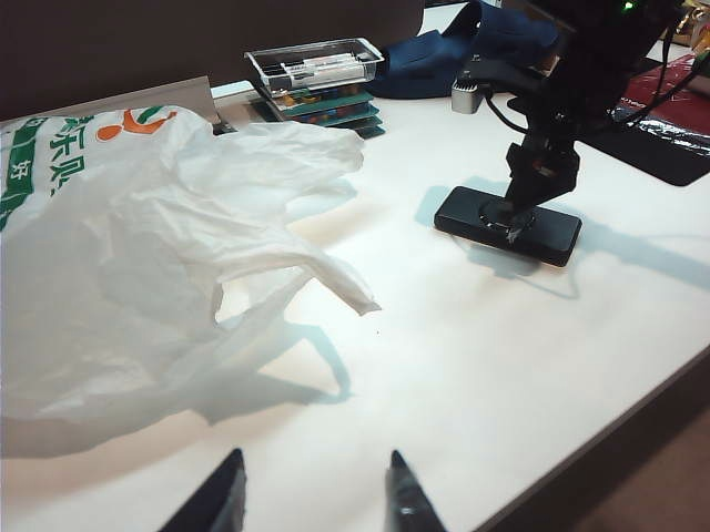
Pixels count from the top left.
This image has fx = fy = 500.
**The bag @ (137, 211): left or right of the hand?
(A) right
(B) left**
B

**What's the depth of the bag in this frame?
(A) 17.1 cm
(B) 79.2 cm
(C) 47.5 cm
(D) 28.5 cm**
D

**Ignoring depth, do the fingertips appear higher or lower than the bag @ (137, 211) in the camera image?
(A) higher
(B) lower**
B

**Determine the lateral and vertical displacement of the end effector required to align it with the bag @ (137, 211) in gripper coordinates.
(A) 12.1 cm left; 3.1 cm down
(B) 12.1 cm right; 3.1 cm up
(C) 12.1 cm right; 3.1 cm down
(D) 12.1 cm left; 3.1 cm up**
A

